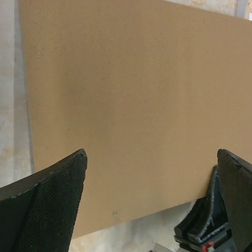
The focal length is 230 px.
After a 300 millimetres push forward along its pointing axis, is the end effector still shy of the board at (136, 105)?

no

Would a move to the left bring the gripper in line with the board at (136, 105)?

yes

